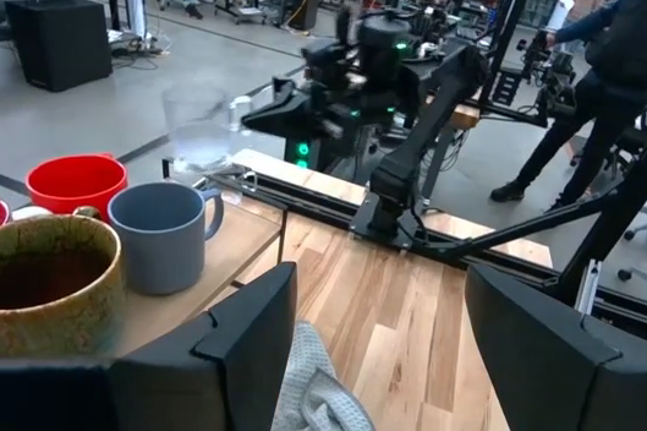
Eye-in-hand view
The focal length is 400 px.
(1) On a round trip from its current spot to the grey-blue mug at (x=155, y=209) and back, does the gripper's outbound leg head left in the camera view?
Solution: yes
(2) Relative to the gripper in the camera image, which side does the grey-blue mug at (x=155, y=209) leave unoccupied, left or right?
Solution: right
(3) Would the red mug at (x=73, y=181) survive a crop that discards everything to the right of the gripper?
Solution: yes
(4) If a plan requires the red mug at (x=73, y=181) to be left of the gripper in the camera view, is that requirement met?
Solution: yes
